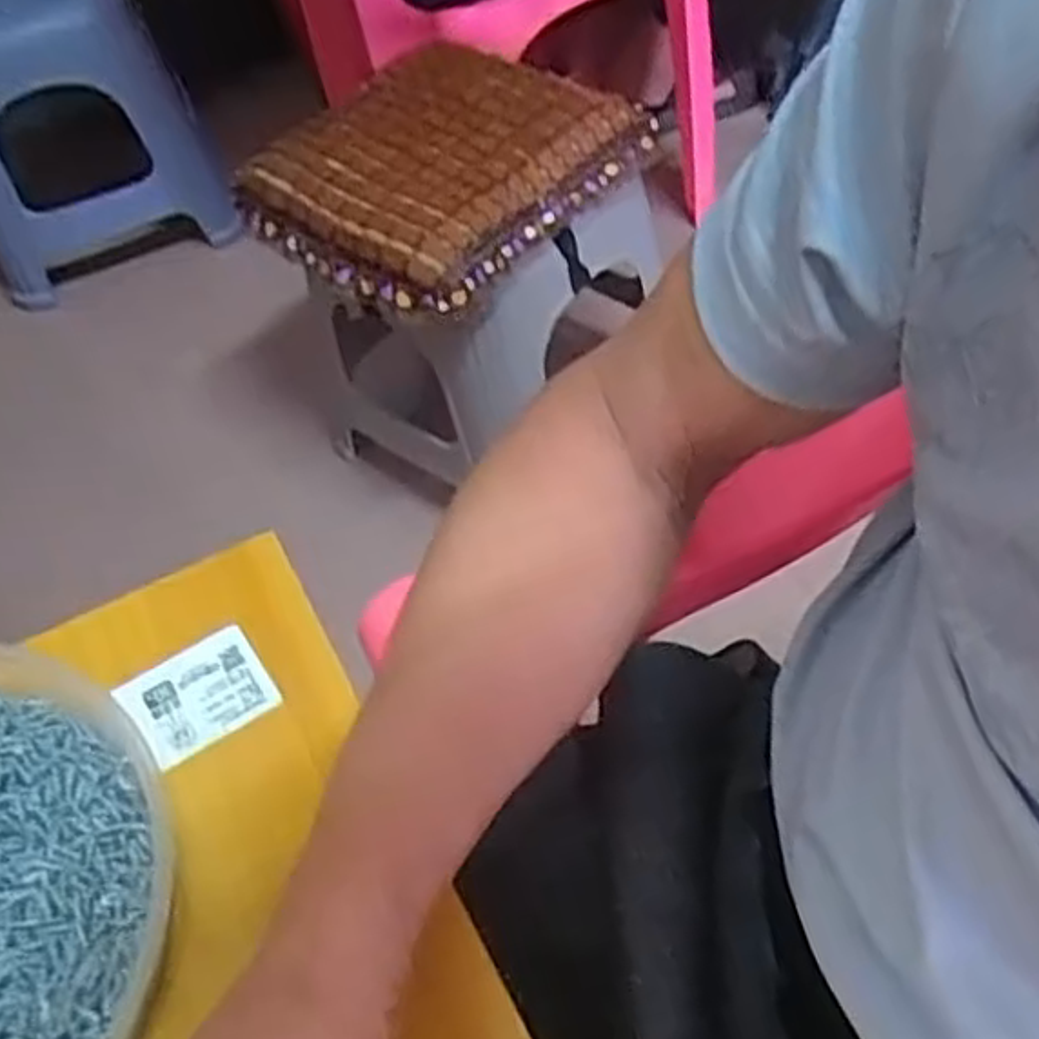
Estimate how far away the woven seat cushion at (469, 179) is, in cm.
94.6
